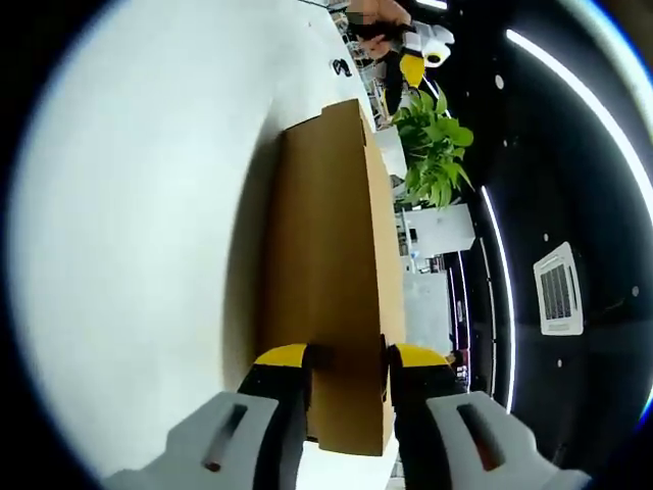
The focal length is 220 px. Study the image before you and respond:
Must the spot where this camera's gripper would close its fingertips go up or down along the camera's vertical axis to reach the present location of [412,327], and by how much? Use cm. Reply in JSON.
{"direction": "down", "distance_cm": 32.7}

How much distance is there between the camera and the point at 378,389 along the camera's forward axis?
92 mm

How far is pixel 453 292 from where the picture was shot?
509.2 cm

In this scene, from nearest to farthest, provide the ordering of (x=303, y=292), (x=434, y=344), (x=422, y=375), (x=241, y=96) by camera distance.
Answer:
(x=422, y=375), (x=303, y=292), (x=241, y=96), (x=434, y=344)

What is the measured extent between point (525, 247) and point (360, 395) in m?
3.910

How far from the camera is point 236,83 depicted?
14.2cm

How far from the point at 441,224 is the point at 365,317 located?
5.276 m

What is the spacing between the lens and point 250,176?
0.539 ft

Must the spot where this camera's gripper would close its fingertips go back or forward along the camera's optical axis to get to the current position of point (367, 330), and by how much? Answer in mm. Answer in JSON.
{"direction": "back", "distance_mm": 22}

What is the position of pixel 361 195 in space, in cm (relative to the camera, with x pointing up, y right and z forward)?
(3.5, 1.3, 13.4)

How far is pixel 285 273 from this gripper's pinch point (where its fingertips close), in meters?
0.064

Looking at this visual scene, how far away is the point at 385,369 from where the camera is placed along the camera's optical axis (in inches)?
3.95

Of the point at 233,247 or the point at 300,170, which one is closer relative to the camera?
the point at 233,247

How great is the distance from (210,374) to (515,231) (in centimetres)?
415.4

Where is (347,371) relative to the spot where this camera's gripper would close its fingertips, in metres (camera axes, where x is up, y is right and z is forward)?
(-0.007, -0.008, -0.027)

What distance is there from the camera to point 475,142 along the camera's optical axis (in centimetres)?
333.6

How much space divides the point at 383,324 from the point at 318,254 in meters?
0.056

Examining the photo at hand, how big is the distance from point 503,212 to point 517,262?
3.187 feet

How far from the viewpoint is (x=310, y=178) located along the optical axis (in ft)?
0.514

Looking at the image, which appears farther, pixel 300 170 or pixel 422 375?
pixel 300 170

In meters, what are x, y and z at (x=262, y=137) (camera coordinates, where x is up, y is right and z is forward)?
(0.113, -0.078, 0.182)

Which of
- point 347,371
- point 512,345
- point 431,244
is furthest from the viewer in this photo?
point 431,244

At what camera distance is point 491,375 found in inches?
139.83

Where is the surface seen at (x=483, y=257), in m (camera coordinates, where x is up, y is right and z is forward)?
(-0.162, 3.351, 4.310)

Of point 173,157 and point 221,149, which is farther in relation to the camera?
point 221,149

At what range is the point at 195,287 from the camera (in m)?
0.106

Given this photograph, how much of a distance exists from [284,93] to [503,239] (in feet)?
14.384
